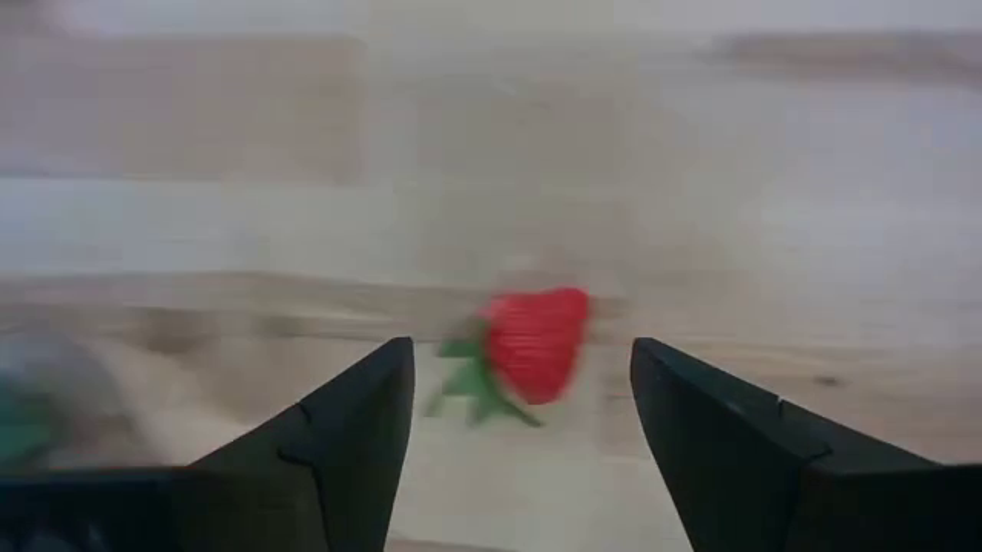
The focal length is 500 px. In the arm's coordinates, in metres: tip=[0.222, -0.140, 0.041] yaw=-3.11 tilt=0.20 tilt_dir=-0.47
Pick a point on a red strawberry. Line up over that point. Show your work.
Red strawberry: pixel (537, 321)
Going straight down, the gripper lands at: (545, 315)
Error right in the image ≈ -0.002 m
Error up in the image ≈ -0.001 m
Image right, in the arm's axes = (cos(yaw), sin(yaw)) = (cos(-3.11), sin(-3.11)) = (-1.000, -0.032)
Image up, in the arm's axes = (-sin(yaw), cos(yaw)) = (0.032, -1.000)
Move = error right · image right + error up · image up = -0.002 · (-1.000, -0.032) + (-0.001) · (0.032, -1.000) = (0.002, 0.001) m
Target = tip + move = (0.222, -0.140) + (0.002, 0.001) = (0.224, -0.139) m
Length of the move = √(0.002² + 0.001²) = 0.002 m
Lined up before moving (within 0.02 m)? 0.002 < 0.02, so yes
